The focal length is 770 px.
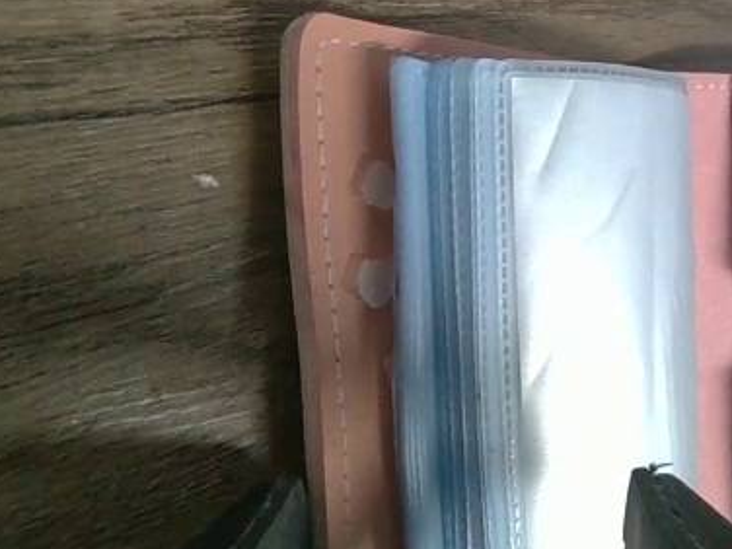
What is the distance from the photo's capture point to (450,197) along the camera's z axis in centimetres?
9.6

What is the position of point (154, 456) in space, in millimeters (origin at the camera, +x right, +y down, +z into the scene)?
(-24, 21, 92)

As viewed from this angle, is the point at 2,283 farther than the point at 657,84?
No

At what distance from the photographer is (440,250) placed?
9.7 centimetres

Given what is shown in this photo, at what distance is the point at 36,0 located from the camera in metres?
0.082

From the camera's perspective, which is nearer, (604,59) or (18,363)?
(18,363)

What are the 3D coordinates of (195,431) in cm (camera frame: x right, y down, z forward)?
(-2.0, 1.9, 9.5)

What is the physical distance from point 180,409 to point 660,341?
0.235ft

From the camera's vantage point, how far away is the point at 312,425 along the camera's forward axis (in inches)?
3.86

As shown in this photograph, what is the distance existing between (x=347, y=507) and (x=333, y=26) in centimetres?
6.1

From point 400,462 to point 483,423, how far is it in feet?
0.040

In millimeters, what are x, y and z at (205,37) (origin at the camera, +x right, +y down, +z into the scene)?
(-19, -28, 93)

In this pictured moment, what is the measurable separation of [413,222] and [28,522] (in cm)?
5.3

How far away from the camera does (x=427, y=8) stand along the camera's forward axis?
0.113 m

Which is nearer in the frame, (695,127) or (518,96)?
(518,96)

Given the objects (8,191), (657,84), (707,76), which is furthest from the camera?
(707,76)

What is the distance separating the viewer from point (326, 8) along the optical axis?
4.03 inches

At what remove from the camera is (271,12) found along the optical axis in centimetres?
9.8

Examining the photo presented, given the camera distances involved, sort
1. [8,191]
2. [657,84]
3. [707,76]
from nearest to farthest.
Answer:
[8,191], [657,84], [707,76]

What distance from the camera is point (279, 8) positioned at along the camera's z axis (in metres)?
0.098

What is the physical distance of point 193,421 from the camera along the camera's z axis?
94mm

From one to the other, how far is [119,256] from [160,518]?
0.101 feet

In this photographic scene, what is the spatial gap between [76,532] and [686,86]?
11.0 cm
